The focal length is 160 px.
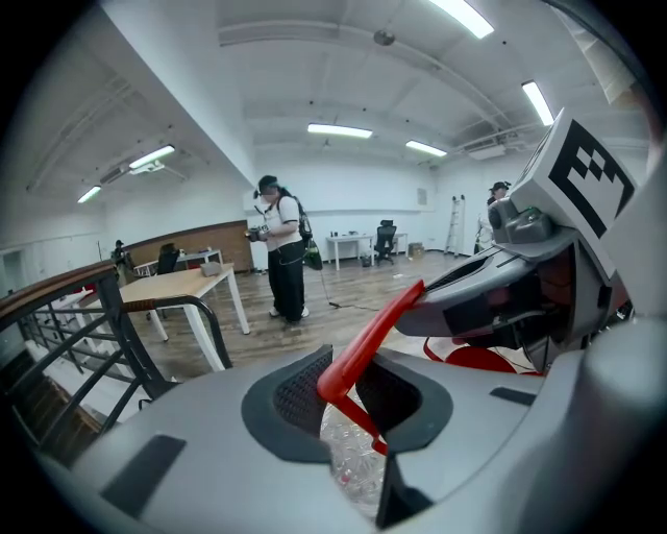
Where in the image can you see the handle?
[365, 345]

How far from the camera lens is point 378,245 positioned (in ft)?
12.498

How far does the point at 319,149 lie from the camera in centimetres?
356.9

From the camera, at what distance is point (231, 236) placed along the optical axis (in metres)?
3.724

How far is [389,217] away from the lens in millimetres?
4660

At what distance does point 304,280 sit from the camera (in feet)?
10.352

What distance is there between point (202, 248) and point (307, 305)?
372.4 centimetres

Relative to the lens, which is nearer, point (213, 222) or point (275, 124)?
point (275, 124)

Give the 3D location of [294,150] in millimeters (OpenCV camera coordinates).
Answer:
(-1128, -3029, 3495)

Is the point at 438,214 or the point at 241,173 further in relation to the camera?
the point at 438,214

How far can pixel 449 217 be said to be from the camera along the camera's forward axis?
443.9 centimetres

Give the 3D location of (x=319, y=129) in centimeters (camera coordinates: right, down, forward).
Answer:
(-33.5, -248.6, 232.7)

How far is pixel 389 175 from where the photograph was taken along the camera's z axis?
4270 mm

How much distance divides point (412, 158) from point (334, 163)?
2.367m

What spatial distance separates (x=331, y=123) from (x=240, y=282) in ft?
12.977

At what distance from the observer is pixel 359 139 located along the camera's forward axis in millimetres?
3424

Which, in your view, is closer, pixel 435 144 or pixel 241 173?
pixel 241 173

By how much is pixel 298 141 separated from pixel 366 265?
345.6cm
